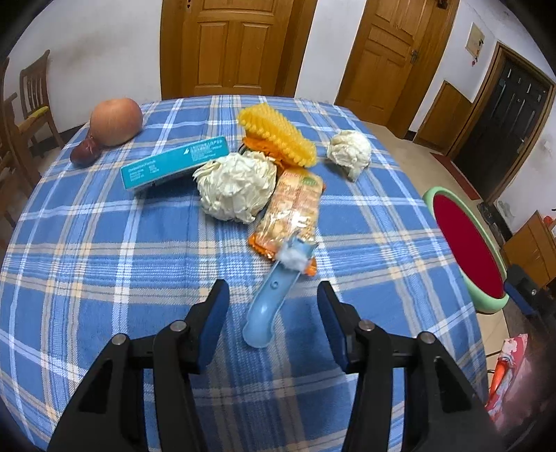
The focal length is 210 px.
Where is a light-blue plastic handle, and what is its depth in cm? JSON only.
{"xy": [268, 306], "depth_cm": 11.9}
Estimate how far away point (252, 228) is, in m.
0.166
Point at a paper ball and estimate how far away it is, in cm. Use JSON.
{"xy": [236, 186], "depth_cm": 13.2}
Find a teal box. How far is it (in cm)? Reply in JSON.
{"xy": [176, 163], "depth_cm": 14.2}
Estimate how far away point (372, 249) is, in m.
0.175
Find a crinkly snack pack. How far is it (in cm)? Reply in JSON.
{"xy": [292, 212], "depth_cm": 15.7}
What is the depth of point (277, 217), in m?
0.154
